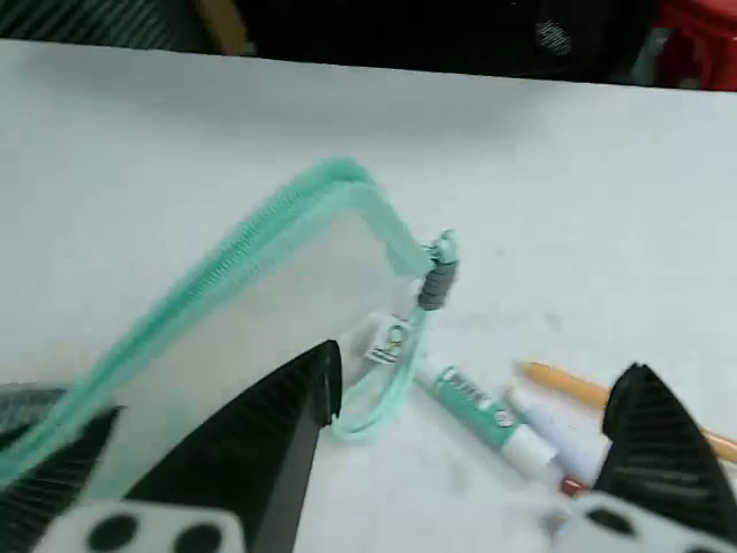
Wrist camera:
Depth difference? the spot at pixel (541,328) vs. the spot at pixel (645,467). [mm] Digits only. 243
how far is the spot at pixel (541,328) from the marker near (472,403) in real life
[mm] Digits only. 74
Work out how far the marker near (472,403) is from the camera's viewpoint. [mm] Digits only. 292
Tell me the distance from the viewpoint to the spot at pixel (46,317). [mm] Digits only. 355
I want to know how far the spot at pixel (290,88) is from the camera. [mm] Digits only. 480
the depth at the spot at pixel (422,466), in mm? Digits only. 287
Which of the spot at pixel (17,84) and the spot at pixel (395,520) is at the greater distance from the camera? spot at pixel (17,84)
